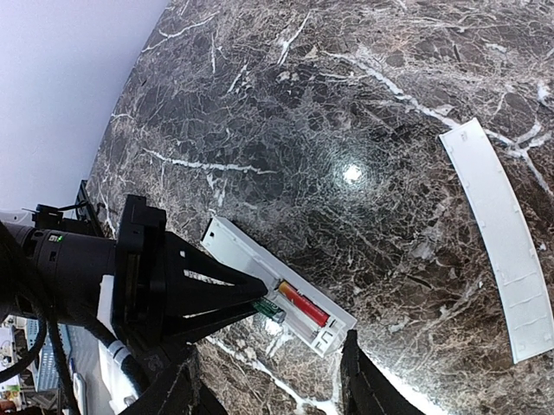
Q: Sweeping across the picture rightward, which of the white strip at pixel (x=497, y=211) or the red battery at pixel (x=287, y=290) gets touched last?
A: the white strip
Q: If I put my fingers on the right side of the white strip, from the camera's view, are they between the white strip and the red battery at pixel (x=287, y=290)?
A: no
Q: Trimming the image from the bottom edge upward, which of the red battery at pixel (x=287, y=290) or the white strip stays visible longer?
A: the white strip
